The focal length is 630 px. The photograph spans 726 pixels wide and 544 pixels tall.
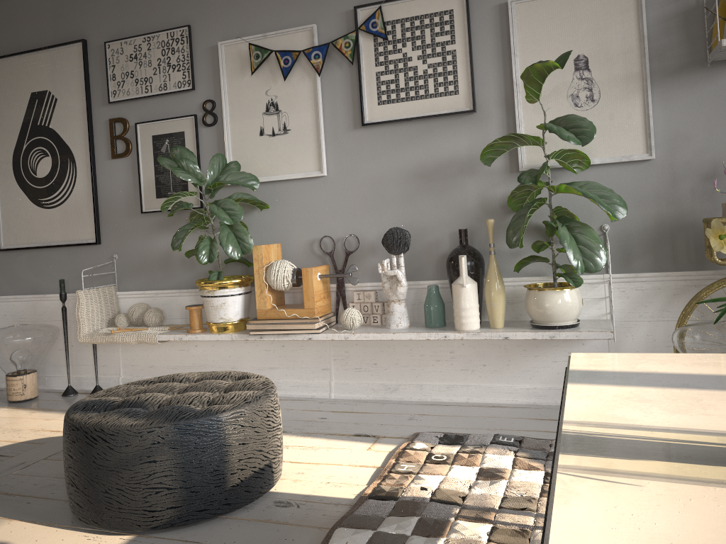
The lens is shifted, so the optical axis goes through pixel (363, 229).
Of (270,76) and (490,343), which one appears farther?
(270,76)

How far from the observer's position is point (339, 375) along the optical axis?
10.8ft

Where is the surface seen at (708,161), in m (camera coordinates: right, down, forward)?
(1.48, -0.29, 2.68)

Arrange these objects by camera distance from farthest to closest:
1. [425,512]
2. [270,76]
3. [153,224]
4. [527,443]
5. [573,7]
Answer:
[153,224] → [270,76] → [573,7] → [527,443] → [425,512]

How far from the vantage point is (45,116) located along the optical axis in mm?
3880

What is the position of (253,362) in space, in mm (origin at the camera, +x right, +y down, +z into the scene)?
(-603, 734, 3454)

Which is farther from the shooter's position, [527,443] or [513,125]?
[513,125]

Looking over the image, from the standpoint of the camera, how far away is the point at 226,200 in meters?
3.08

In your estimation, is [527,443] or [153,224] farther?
[153,224]

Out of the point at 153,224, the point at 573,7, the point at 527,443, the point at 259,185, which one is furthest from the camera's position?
the point at 153,224

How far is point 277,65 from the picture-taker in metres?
3.34

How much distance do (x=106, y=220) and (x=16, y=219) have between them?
69 cm

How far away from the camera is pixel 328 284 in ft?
10.5

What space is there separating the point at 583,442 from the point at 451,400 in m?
2.10

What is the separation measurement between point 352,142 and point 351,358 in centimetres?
112

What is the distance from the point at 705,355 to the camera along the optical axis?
5.05ft

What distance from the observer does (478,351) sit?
9.96ft

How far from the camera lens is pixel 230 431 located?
196 centimetres

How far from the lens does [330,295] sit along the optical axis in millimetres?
3214

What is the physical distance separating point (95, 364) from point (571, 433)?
330cm

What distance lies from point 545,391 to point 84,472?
1.98 m

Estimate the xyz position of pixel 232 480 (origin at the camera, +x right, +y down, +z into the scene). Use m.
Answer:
(-0.41, 0.78, 1.95)

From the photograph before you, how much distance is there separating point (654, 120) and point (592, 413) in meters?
1.98
